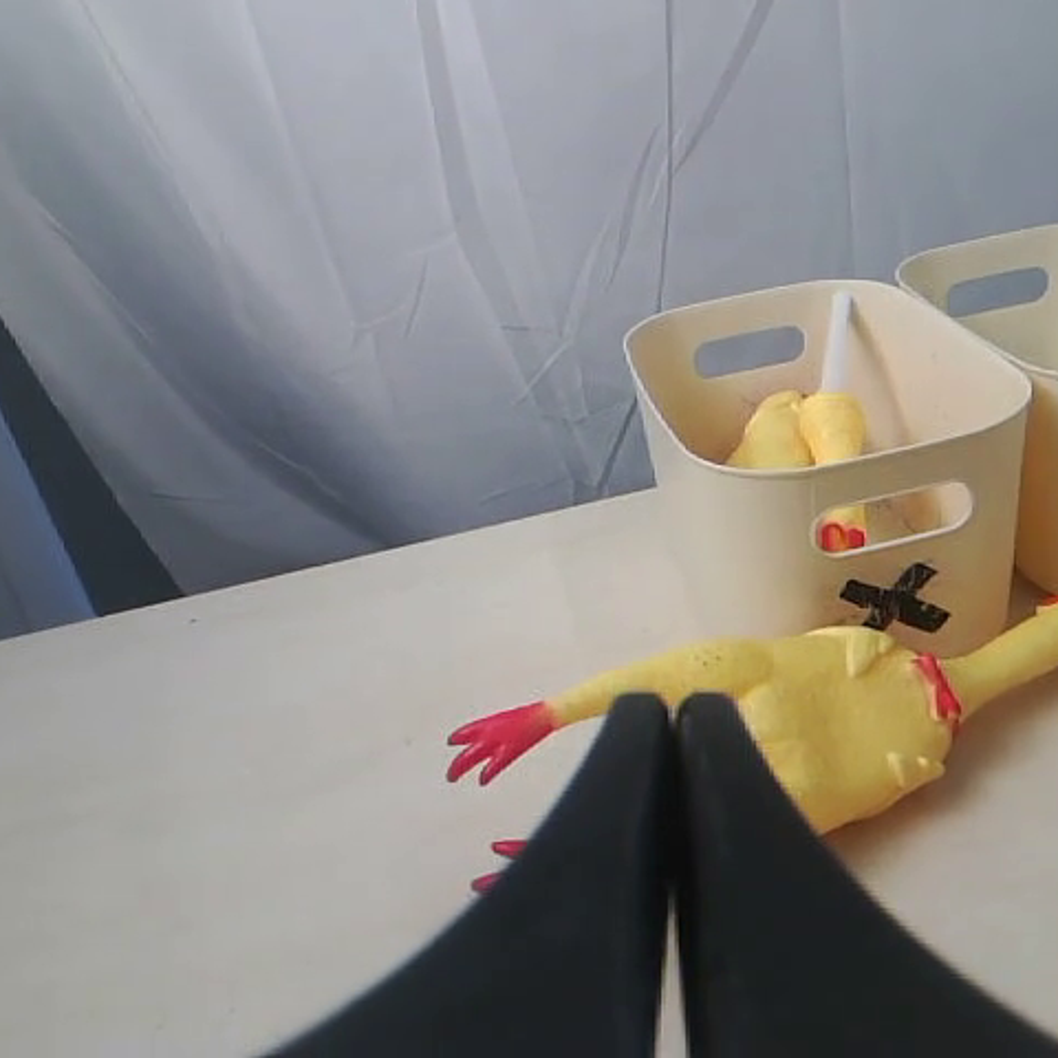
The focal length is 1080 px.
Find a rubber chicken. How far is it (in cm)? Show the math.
Position in the image: (851, 715)
Edge pixels: (795, 638), (830, 826)
Apparent size = sqrt((830 - 795)**2 + (826 - 638)**2) = 191 px
True size ~ 8.2 cm
Distance = focal length * true size / apparent size = 1080 * 8.2 / 191 = 46.4 cm
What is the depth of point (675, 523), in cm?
61.9
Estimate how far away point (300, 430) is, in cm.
93.9
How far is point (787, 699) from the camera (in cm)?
46.7
